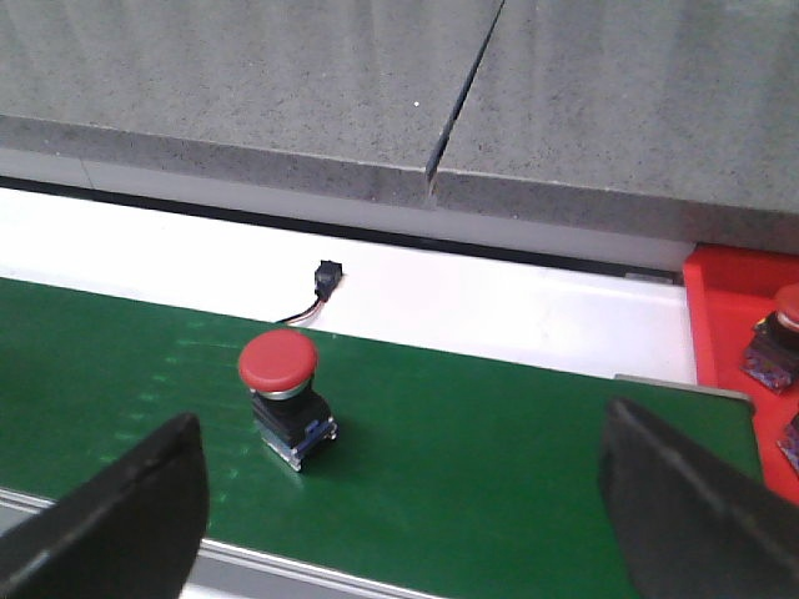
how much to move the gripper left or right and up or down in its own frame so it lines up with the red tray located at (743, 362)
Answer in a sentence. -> In the gripper's frame, pointing the fingers straight at the red tray located at (743, 362) calls for a shift of 24.9 centimeters to the right and 14.1 centimeters down.
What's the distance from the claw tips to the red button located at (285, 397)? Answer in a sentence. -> That's about 18.7 centimeters.
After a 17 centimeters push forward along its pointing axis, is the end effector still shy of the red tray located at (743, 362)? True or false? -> true
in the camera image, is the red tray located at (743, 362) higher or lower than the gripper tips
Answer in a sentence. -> In the camera image, the red tray located at (743, 362) appears higher than the gripper tips.
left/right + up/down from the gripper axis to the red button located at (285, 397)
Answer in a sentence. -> To line the gripper up with the red button located at (285, 397) in its own frame, it should move 5.7 centimeters to the left and 8.2 centimeters down.
